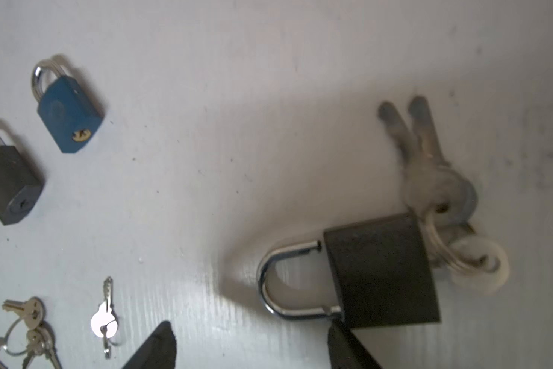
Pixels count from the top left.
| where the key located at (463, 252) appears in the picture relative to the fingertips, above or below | above |
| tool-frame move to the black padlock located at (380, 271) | 4.2cm right; 2.9cm up; 0.0cm forward |
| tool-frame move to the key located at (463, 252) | 6.9cm right; 3.4cm up; 0.2cm forward |
